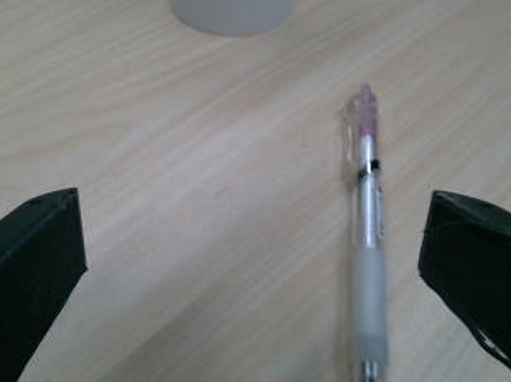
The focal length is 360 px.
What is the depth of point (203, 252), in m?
0.14
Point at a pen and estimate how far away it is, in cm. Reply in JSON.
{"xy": [371, 349], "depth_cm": 11.6}
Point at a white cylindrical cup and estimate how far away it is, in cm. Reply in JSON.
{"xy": [223, 10], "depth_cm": 20.5}
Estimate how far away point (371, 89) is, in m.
0.19
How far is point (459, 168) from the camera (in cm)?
16.4
